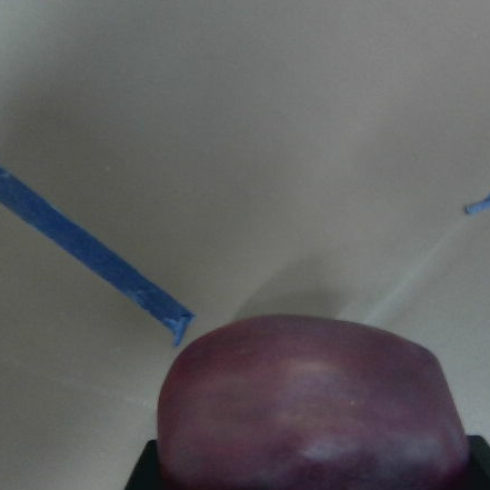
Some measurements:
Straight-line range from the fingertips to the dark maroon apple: three centimetres.
